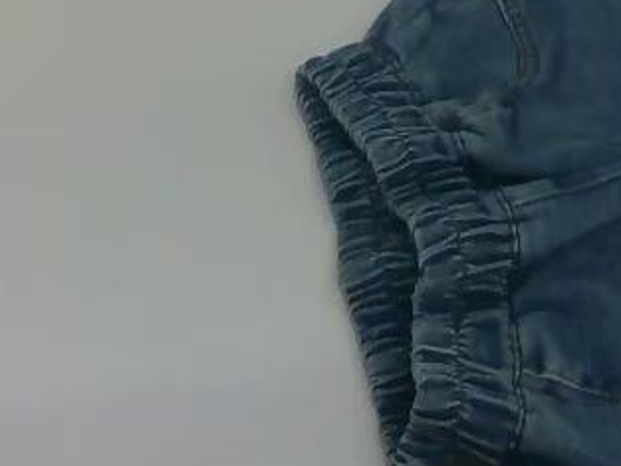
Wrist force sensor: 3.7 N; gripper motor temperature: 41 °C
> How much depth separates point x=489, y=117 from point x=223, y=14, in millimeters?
The extra depth of point x=223, y=14 over point x=489, y=117 is 85mm.
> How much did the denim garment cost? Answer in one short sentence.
I can't tell its price from the photo.
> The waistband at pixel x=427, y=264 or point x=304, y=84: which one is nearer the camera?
Out of the waistband at pixel x=427, y=264 and point x=304, y=84, closest to the camera is the waistband at pixel x=427, y=264.
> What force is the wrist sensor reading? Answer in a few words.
3.7 N
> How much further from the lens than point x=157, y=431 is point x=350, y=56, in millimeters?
Point x=350, y=56 is farther from the camera than point x=157, y=431 by 107mm.
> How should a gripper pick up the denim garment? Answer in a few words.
Pinch a fold of fabric firmly.
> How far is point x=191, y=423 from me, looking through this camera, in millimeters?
The camera sees point x=191, y=423 at a depth of 496mm.
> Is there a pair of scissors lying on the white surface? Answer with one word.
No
